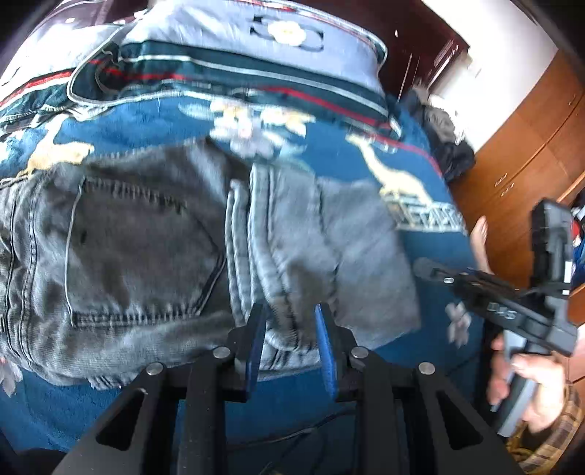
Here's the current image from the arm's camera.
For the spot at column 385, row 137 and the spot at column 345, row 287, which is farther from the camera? spot at column 385, row 137
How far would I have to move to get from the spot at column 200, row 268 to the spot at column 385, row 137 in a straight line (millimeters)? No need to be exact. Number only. 487
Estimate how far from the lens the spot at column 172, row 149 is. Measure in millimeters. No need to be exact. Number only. 170
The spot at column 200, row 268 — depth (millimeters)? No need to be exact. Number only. 157
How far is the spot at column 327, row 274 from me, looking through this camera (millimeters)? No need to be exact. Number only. 171
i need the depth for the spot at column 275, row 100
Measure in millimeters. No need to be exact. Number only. 354
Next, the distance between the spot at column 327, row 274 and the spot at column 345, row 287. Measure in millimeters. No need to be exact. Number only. 19
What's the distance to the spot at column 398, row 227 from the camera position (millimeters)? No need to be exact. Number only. 312
